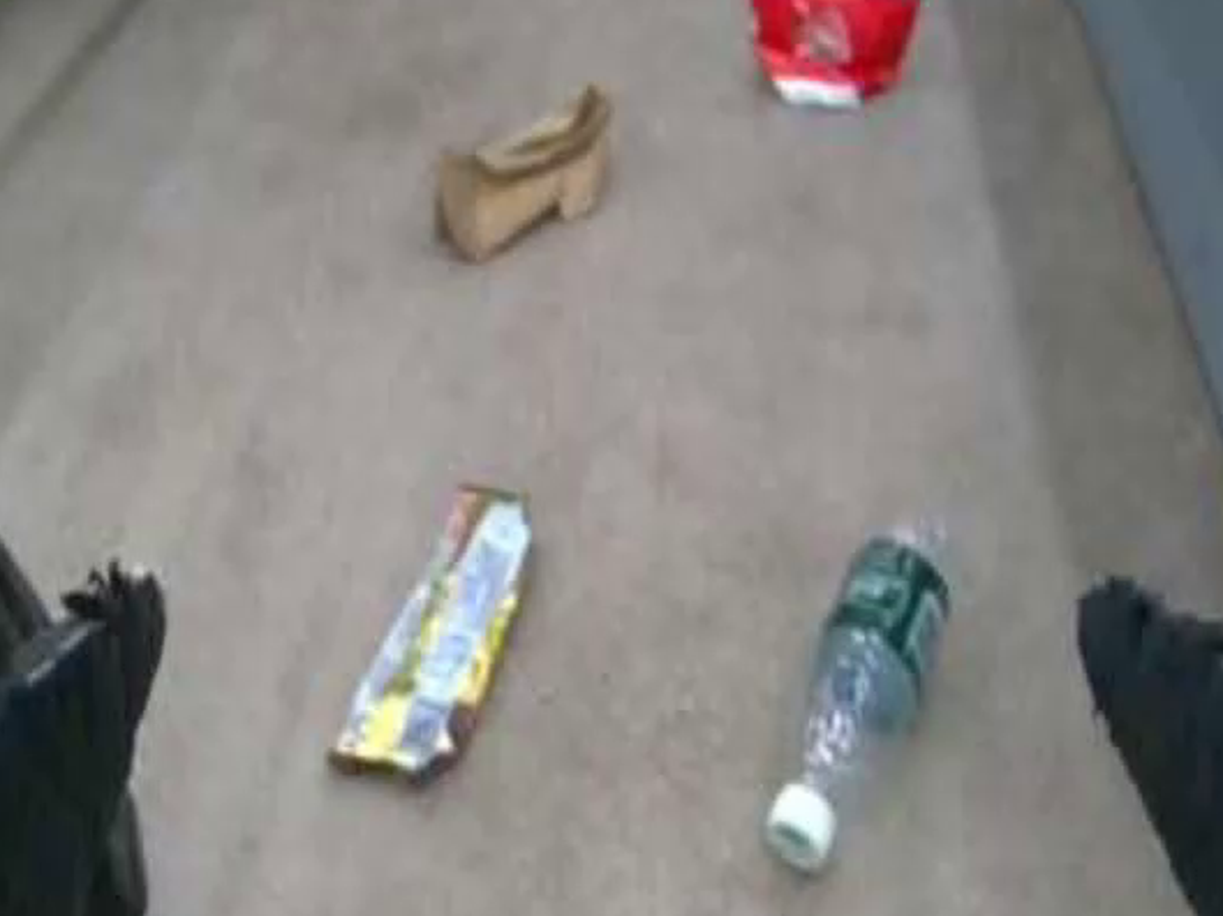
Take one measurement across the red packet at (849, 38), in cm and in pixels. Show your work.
Actual span ≈ 14.1 cm
Edges: (756, 24), (907, 47)
Apparent span = √((907 - 756)² + (47 - 24)²) = 153 px
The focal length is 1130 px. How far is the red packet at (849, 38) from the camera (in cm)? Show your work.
Depth = focal length · actual span / apparent span = 1130 · 14.1 / 153 = 104.1 cm
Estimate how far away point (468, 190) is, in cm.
94.6
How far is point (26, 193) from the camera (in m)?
1.100
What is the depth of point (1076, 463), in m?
0.755
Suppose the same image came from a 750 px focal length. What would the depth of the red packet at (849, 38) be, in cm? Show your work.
Depth = focal length · actual span / apparent span = 750 · 14.1 / 153 = 69.1 cm
